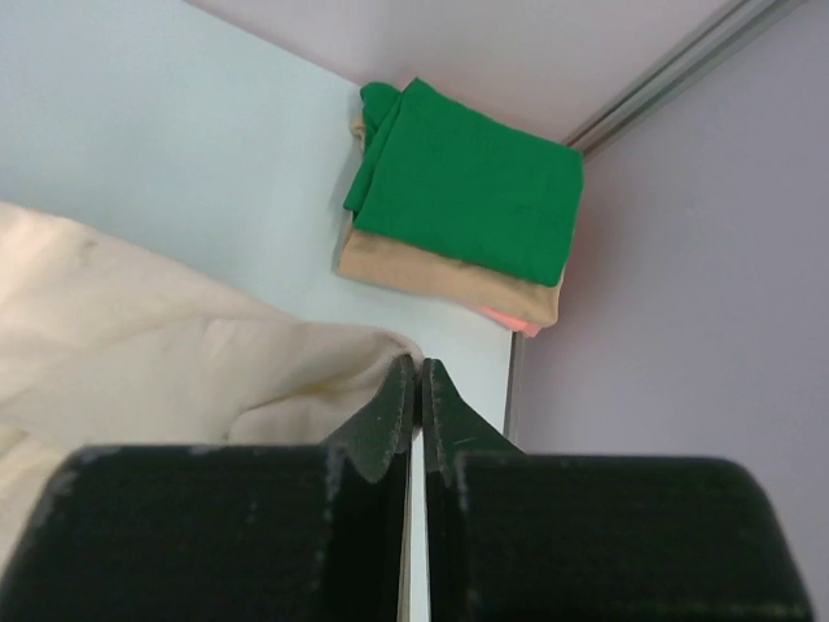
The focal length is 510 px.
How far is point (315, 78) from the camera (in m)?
0.564
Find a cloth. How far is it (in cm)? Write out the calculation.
Location: (456, 184)
Edges: (367, 147), (576, 212)
Span in the image = sqrt((576 - 367)^2 + (212 - 147)^2) = 219 px
True span ≈ 22.0 cm
Depth = focal length * true span / span in the image = 510 * 22.0 / 219 = 51.2 cm
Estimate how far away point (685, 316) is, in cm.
44.2
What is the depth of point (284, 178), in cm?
51.1
